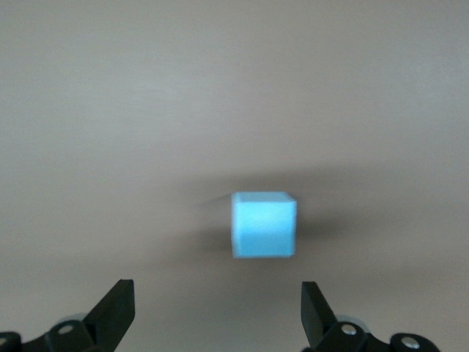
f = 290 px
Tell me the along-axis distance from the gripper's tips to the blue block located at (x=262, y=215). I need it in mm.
135mm
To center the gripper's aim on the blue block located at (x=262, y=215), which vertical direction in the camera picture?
up
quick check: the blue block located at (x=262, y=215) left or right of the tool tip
right
